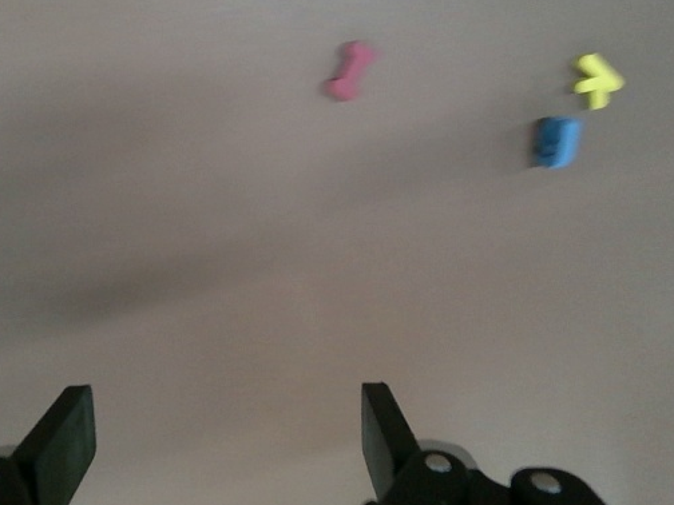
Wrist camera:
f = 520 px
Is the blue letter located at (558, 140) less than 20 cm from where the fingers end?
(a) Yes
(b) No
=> b
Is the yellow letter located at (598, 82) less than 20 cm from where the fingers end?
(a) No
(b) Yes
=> a
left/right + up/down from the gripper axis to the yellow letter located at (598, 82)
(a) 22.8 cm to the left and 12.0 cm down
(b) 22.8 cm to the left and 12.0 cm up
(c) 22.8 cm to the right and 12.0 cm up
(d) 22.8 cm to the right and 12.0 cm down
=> c
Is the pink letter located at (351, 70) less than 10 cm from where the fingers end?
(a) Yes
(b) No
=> b
